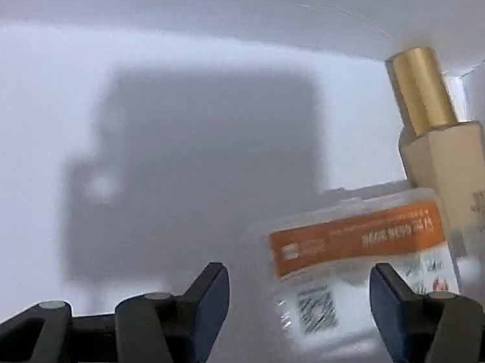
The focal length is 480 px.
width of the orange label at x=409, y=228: 1.7 centimetres
